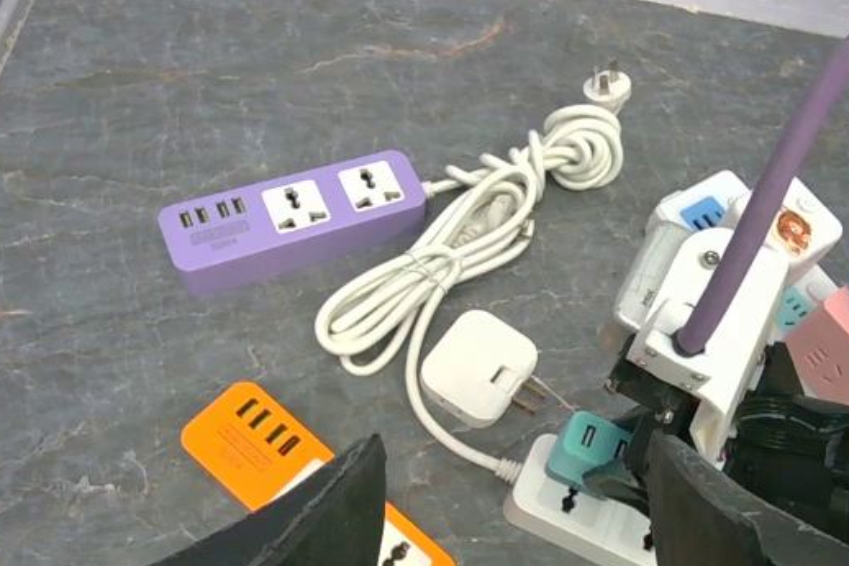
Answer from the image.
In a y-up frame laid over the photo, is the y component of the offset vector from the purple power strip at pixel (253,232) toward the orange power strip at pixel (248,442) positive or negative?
Negative.
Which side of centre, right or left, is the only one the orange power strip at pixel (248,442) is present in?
Left.
